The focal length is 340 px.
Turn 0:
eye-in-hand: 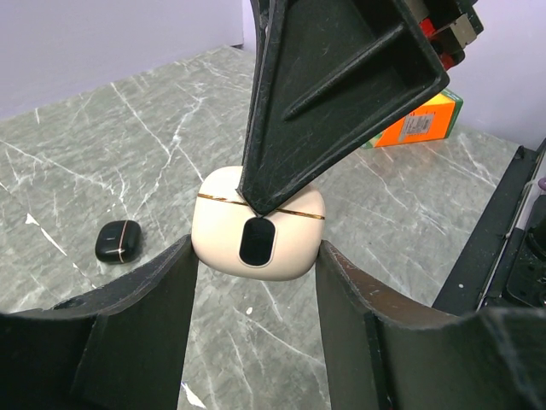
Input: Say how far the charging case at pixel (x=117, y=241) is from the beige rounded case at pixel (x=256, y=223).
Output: 27.6 centimetres
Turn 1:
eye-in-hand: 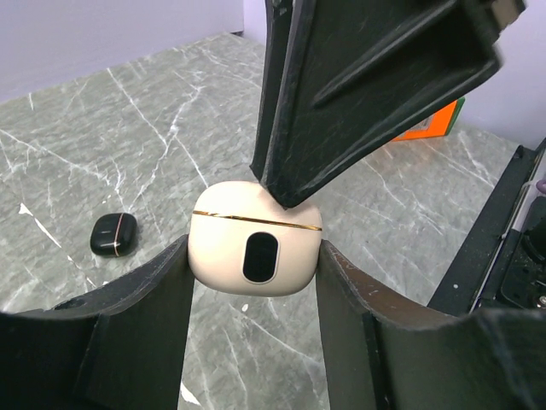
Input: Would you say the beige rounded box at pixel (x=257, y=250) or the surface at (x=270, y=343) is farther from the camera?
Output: the surface at (x=270, y=343)
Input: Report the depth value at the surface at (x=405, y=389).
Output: 5.8 centimetres
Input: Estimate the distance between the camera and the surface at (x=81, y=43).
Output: 61.5 centimetres
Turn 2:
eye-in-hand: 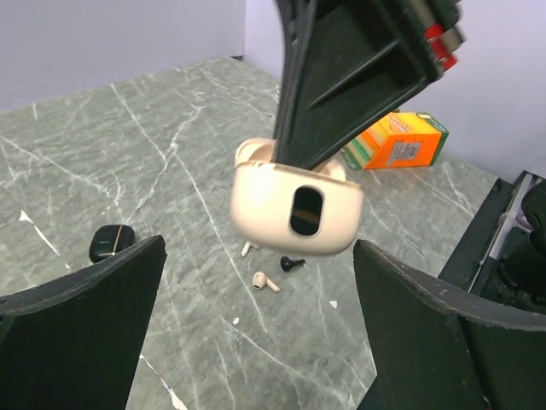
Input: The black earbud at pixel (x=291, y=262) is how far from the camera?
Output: 38.4 centimetres
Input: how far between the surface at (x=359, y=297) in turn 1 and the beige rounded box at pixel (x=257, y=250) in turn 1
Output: 5.0 centimetres
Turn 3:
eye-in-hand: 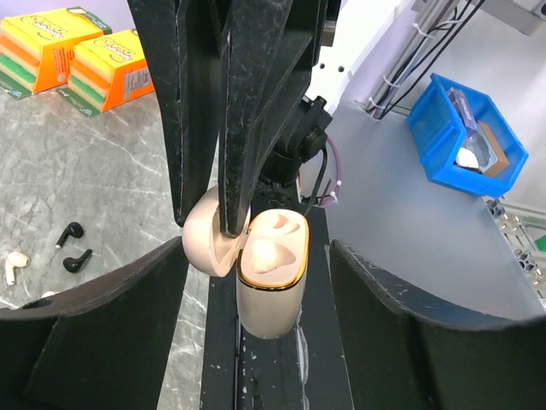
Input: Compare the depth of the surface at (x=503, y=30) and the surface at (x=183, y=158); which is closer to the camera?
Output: the surface at (x=183, y=158)
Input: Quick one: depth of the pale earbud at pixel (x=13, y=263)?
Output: 31.9 centimetres
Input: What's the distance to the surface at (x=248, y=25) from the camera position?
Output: 8.7 centimetres
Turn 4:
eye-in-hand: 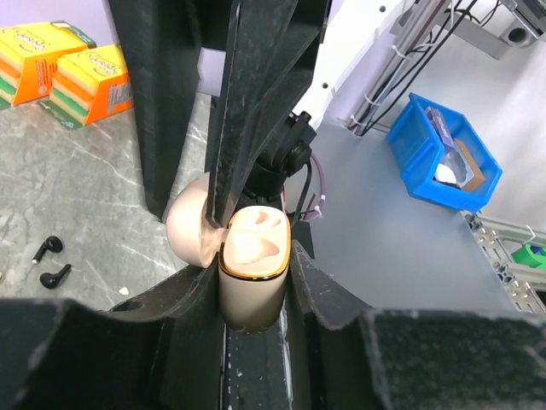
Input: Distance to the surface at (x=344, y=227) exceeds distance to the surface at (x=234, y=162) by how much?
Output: 43.4 centimetres
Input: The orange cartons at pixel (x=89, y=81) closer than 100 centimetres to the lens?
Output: yes
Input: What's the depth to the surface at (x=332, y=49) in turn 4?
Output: 38.0 centimetres
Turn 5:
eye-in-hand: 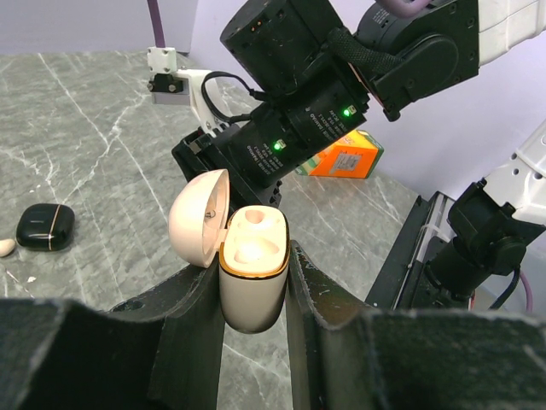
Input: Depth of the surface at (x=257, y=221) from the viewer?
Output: 13.6 centimetres
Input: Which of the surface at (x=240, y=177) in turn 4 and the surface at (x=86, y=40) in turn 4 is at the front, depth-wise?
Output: the surface at (x=240, y=177) in turn 4
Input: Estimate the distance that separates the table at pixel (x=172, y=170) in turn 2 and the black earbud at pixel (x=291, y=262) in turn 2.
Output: 24.2 centimetres
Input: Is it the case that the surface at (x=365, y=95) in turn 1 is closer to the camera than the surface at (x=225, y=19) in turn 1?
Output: yes
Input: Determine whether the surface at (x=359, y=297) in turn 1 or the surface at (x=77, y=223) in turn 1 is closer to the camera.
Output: the surface at (x=359, y=297) in turn 1
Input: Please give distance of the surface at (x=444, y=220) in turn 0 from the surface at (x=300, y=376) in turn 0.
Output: 26.7 centimetres
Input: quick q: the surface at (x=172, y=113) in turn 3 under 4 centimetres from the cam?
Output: no
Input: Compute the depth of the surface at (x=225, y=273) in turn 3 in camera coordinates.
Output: 10.9 centimetres
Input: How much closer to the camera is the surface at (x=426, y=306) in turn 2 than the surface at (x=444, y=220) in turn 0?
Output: 33.5 centimetres
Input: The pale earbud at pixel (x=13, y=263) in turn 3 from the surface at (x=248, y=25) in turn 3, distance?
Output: 35.1 centimetres
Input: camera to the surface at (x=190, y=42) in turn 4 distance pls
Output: 12.0 centimetres
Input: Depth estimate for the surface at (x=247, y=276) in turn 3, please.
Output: 10.4 centimetres
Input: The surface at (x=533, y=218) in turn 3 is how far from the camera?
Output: 66.6 centimetres
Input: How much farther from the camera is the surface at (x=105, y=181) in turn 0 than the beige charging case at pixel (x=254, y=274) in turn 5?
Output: 35.9 centimetres
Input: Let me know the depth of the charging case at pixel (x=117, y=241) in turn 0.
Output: 35.1 centimetres
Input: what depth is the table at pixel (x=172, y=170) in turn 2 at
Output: 50.3 centimetres
